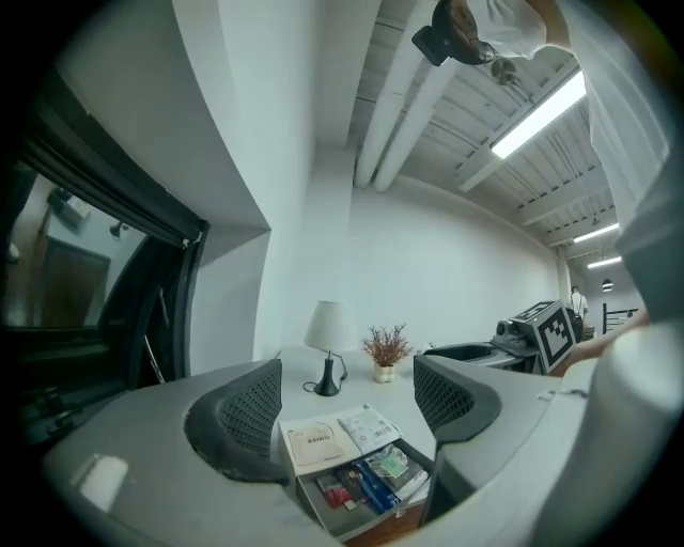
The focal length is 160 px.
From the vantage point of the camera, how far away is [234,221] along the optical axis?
1.680ft

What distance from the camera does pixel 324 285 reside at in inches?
45.61

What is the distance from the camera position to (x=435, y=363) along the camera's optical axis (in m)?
0.077

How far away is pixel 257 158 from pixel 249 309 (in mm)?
470

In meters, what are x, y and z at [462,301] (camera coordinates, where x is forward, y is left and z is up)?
(1.519, -1.287, -0.302)

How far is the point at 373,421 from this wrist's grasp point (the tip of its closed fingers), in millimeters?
374

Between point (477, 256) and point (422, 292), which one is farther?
point (477, 256)

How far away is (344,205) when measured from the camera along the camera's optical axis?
4.227 ft

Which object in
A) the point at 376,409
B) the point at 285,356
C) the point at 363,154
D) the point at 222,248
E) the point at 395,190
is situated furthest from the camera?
the point at 395,190

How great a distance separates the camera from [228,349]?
47.4 cm

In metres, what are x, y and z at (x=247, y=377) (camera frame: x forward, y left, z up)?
(0.060, 0.044, -0.048)

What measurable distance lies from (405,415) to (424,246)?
1.502 m

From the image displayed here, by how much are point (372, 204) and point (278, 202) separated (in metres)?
1.171

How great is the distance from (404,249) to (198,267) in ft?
5.054

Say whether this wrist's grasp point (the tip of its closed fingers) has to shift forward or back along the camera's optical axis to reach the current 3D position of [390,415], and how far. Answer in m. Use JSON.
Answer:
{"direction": "forward", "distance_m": 0.305}

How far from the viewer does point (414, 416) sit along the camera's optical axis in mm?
398

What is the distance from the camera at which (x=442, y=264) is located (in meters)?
1.549

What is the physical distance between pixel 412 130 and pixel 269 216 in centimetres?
116.6

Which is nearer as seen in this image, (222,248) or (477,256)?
(222,248)

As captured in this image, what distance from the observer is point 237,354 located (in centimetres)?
47.7

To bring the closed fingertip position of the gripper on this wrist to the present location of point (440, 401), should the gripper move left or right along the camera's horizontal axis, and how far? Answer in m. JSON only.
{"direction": "right", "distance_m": 0.039}

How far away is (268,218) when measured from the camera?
51.5 centimetres

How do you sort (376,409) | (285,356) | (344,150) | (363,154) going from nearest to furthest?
(376,409) < (285,356) < (363,154) < (344,150)

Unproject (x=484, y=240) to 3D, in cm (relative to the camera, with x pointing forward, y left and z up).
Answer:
(173.0, -187.3, 44.5)

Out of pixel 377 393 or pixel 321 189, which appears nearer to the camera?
pixel 377 393

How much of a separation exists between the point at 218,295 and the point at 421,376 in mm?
653

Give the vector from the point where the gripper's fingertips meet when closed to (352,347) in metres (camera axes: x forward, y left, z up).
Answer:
(0.425, -0.020, -0.205)
